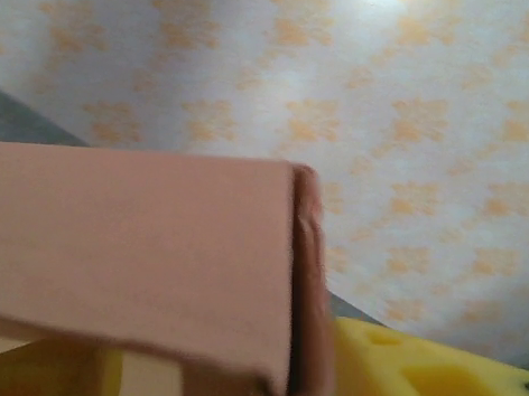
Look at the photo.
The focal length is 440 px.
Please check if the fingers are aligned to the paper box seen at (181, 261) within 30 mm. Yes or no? Yes.
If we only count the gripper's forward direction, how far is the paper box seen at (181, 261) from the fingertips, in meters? 0.011
